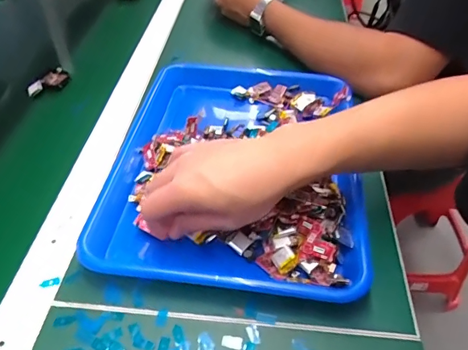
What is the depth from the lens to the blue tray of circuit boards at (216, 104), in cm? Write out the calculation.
Edges: (77, 242), (369, 240)
True span across the line of sight ≈ 31.9 cm
Span in the image = √((369 − 77)² + (242 − 240)²) = 292 px
Focal length ≈ 430 px
Distance from the camera = focal length × true span / span in the image = 430 × 31.9 / 292 = 47.0 cm
